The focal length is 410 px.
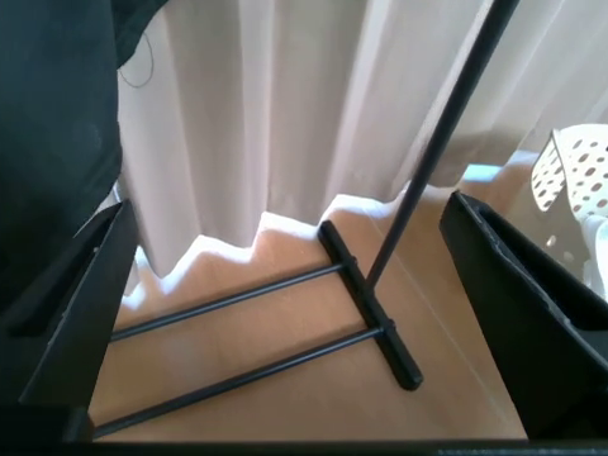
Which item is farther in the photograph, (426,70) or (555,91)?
(555,91)

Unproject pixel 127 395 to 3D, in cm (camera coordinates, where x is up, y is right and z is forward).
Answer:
(-31.7, -33.3, 74.8)

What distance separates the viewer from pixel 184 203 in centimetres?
82.8

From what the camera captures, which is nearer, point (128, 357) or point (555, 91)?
point (128, 357)

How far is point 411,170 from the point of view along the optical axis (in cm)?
104.4

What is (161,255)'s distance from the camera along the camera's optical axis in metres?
0.831

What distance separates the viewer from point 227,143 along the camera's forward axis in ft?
2.336

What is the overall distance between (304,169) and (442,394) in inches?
20.77

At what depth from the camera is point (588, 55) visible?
1.005 meters

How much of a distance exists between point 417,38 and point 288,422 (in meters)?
0.733

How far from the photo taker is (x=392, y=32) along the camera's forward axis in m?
0.757

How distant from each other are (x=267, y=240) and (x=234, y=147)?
0.354m

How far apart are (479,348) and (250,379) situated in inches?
19.07

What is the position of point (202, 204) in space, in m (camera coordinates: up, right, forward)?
(0.050, -0.218, 0.865)

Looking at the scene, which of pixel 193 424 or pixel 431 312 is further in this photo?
pixel 431 312

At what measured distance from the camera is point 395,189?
1063 mm

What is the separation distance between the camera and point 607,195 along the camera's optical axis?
3.243 ft

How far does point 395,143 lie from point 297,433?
631 millimetres

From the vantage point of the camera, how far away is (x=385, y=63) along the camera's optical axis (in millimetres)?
803

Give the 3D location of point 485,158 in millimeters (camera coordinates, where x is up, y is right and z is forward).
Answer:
(191, 496, 1194)

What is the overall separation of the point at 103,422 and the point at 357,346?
0.511 metres
